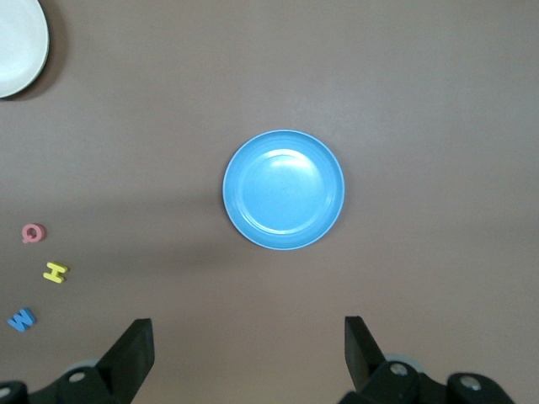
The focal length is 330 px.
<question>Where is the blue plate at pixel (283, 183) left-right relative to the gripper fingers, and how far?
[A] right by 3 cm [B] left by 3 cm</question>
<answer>[A]</answer>
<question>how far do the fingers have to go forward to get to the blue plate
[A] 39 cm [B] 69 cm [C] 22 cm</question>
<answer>[A]</answer>
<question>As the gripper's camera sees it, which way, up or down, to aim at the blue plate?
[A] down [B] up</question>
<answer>[B]</answer>
